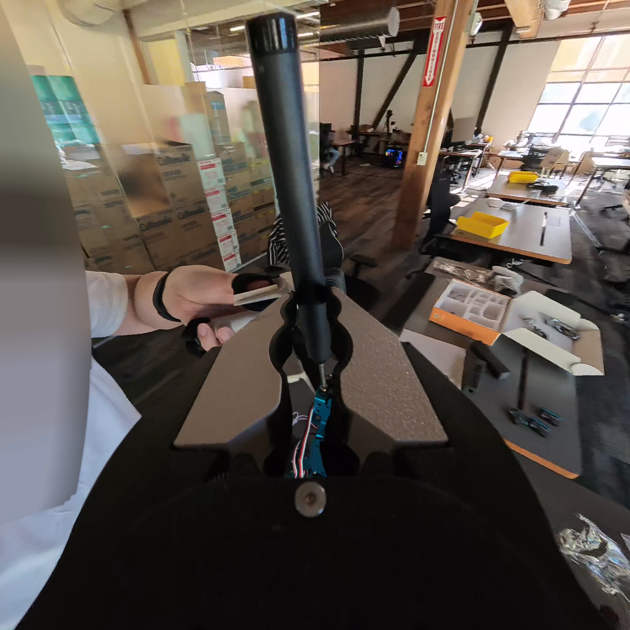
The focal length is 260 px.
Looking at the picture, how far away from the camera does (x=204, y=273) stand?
0.27 meters

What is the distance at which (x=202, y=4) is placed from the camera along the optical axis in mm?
3284

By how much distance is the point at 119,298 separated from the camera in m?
0.36

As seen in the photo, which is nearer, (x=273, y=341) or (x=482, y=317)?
(x=273, y=341)

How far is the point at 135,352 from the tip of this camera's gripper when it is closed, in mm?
2455

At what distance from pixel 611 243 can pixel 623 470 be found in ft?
12.58

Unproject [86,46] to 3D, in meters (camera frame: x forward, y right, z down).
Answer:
(3.706, -3.204, -3.770)

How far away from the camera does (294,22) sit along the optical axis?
8.0cm

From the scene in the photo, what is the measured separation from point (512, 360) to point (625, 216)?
5.92 m

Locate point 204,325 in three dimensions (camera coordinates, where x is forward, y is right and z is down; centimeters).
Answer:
(25.8, -10.7, 1.1)

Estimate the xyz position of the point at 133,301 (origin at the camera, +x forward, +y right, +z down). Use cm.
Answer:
(36.8, -25.3, -1.8)

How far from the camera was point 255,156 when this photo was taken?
2.86 meters

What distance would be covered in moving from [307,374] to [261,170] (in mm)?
3300

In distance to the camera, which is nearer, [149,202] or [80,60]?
[149,202]

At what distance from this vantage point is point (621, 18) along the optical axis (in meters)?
4.58

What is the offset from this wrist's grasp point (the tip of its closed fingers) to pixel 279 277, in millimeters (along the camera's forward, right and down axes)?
(79, -29, -20)

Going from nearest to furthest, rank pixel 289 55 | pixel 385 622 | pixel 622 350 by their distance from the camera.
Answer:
pixel 385 622 < pixel 289 55 < pixel 622 350

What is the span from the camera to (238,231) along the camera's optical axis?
3.04 metres

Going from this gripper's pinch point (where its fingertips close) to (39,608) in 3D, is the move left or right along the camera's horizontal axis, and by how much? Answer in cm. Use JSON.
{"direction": "left", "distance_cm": 4.1}

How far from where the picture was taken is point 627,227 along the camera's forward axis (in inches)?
162.91

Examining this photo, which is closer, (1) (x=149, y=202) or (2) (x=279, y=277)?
(2) (x=279, y=277)

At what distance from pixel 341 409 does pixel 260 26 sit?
115mm

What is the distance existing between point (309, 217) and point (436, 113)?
11.303 ft

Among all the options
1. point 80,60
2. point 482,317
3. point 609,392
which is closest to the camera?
point 482,317

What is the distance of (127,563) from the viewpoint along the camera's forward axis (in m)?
0.04

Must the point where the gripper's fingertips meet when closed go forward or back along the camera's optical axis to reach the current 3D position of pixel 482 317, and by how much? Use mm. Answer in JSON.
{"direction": "forward", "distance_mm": 1077}

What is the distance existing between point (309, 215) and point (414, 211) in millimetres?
3597
